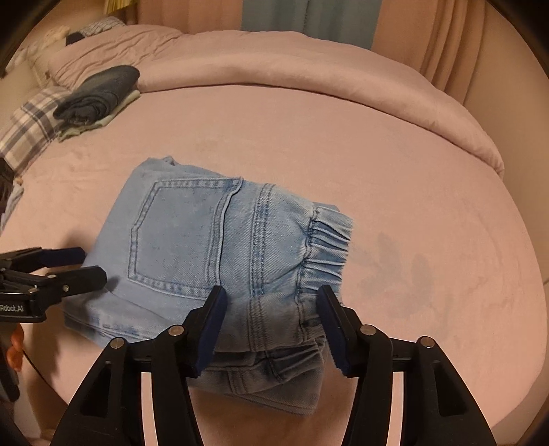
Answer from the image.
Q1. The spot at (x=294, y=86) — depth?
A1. 37.4 centimetres.

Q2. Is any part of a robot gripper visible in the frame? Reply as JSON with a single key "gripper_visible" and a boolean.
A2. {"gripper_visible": true}

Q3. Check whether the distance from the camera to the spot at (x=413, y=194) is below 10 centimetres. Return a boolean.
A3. False

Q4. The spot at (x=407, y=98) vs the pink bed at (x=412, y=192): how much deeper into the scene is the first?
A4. 10.3 centimetres.

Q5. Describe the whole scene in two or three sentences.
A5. A bunched-up piece of blue denim sits on a bed with pink bedding, and a pink cover is rolled back along the far edge. A dark folded cloth and some plaid fabric are at the upper left, with curtains behind the bed. Black gripper fingers come in at the bottom, and another black robot part shows at the left edge.

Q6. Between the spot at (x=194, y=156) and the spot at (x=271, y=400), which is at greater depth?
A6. The spot at (x=194, y=156).

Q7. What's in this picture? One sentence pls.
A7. A crumpled light-blue denim garment lies on a pink bed, with black gripper fingers reaching in from the bottom of the frame.

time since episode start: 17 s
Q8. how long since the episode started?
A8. It has been 17 s since the episode started.

